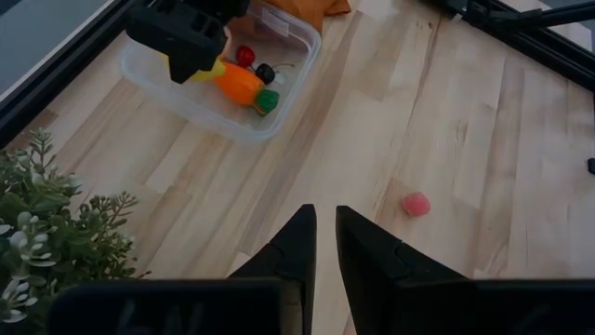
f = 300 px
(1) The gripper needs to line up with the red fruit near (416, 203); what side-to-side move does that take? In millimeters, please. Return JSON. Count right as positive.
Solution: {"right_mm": 132}
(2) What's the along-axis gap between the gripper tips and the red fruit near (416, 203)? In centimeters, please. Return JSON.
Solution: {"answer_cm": 23.8}
